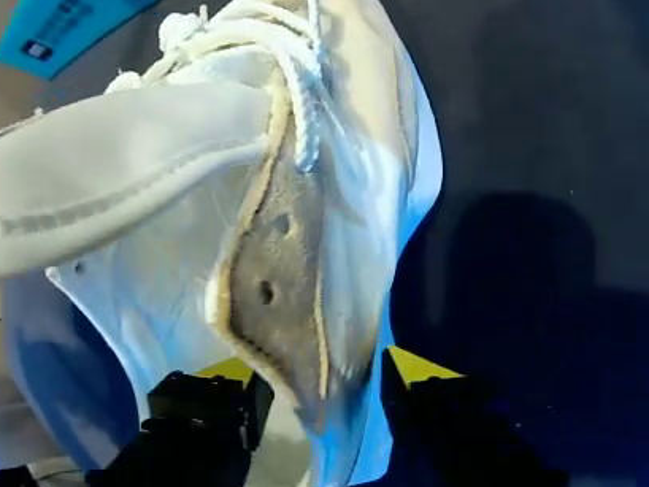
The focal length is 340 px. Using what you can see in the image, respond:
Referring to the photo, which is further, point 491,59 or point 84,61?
point 84,61

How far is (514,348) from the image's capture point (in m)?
0.134

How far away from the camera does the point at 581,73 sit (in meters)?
0.118

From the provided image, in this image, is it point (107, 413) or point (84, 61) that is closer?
point (107, 413)

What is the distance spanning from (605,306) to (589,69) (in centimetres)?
12.2

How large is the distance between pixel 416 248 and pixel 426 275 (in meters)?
0.014

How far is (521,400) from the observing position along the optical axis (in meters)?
0.130

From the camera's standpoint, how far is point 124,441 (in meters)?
0.258

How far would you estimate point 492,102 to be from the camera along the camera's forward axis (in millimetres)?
140

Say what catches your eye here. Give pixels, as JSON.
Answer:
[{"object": "shoe", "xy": [338, 153]}]

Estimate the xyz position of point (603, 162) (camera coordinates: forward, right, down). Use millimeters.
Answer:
(116, 135, -37)

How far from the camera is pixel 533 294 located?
131mm

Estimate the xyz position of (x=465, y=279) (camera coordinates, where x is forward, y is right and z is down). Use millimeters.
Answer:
(145, 65, 18)

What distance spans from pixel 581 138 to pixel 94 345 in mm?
421

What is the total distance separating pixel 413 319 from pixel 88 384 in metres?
0.360

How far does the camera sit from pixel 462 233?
0.480 feet

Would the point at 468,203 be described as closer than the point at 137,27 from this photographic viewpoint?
Yes

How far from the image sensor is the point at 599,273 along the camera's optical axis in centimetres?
11.7
